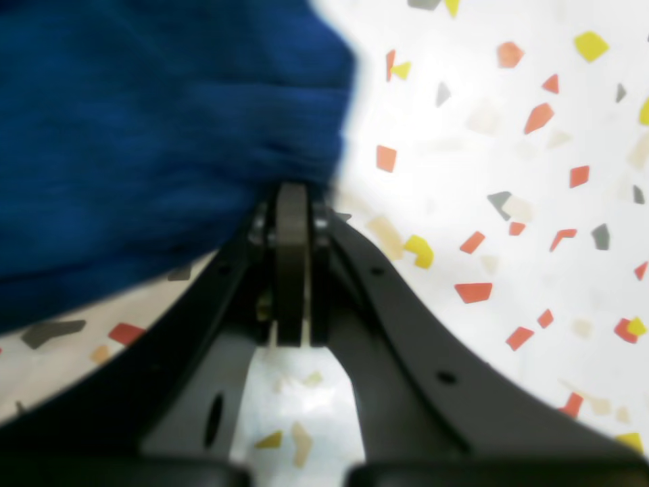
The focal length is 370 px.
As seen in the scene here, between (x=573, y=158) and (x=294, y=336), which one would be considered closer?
(x=294, y=336)

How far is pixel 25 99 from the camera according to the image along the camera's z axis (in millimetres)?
93

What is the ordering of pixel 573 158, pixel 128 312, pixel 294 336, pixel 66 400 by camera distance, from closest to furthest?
pixel 66 400
pixel 294 336
pixel 128 312
pixel 573 158

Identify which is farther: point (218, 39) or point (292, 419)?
point (292, 419)

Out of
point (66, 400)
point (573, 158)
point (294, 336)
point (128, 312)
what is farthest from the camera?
point (573, 158)

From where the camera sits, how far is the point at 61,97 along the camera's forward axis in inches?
3.74

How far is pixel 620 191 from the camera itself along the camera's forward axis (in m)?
0.144

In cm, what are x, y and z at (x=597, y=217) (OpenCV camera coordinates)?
(10.1, -1.0, 14.4)

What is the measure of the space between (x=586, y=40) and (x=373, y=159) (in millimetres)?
85

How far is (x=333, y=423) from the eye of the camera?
0.445ft

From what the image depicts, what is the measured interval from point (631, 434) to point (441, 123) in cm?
15.3

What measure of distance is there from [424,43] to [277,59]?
50mm

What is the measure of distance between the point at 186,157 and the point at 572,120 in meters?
0.133

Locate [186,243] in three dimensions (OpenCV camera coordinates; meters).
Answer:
(-0.042, 0.000, 0.109)

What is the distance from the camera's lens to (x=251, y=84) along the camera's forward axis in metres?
0.106

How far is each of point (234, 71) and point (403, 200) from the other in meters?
0.068

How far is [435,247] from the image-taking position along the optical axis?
5.28 inches

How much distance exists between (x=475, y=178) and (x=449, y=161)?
12 mm

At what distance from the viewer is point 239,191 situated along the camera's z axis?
0.363 feet

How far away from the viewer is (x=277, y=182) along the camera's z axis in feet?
0.369

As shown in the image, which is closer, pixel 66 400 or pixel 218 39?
pixel 66 400

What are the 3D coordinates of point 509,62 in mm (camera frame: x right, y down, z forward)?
(62, -61, 129)

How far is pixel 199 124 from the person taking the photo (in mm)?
104
